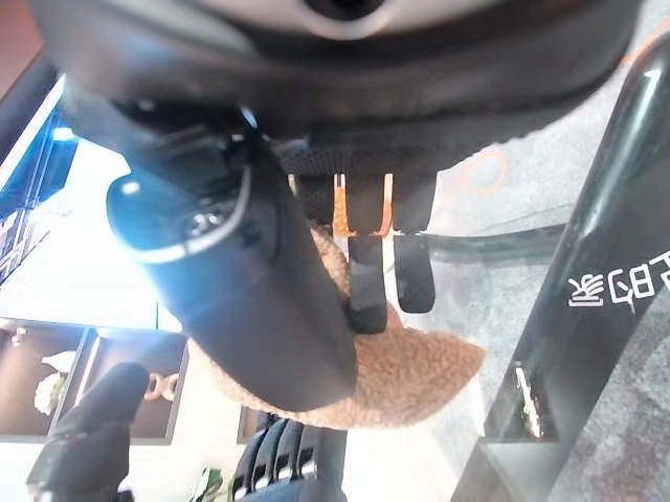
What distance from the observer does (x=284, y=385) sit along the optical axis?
0.242ft

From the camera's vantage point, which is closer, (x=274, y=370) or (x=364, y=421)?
(x=274, y=370)

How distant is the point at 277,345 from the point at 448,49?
0.057 meters

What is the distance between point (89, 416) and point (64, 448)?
13 mm

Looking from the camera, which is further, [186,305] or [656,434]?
[656,434]

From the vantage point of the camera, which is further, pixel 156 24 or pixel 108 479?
pixel 108 479

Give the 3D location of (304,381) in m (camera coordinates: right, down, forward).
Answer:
(-0.007, 0.028, 0.074)

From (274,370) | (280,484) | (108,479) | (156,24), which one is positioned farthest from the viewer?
(280,484)

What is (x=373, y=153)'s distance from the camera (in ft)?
0.219

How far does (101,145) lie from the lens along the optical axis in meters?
0.051

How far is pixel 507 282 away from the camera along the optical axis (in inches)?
26.00

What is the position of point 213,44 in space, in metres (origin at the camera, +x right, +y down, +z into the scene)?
(-0.015, -0.027, 0.039)

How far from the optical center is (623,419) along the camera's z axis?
0.721 ft

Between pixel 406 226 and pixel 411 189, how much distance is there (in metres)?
0.014

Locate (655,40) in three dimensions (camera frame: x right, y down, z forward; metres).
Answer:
(0.225, -0.156, 0.212)

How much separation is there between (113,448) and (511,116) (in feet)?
0.602

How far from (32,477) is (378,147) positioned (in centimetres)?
17.5

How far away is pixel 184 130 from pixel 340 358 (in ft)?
0.195

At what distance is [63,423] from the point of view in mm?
136

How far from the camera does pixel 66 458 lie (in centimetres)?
12.2

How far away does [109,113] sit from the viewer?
0.047 m

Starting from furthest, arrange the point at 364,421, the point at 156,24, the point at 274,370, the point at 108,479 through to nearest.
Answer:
1. the point at 108,479
2. the point at 364,421
3. the point at 274,370
4. the point at 156,24

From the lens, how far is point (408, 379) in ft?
0.356
